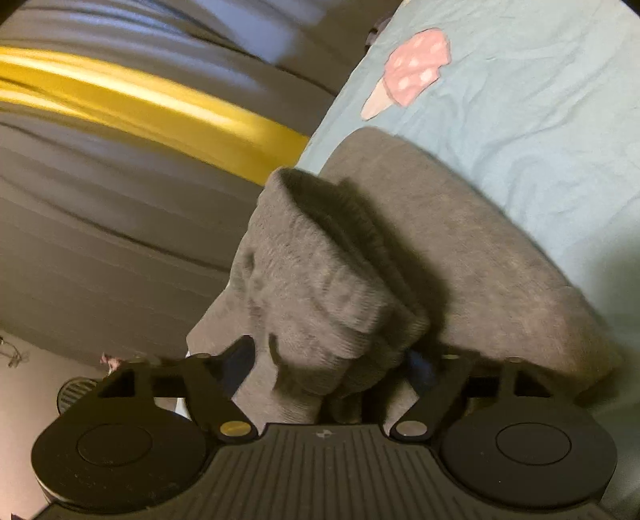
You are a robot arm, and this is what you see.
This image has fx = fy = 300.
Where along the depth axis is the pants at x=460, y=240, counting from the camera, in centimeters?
Its depth is about 14.5cm.
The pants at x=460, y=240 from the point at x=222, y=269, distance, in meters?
That's roughly 1.373m.
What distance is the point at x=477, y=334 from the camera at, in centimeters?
It's 12.4cm away.
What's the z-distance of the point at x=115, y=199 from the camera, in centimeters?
It's about 106.4cm away.
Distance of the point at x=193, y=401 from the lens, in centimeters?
The depth is 6.5cm.
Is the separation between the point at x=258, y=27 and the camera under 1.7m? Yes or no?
yes
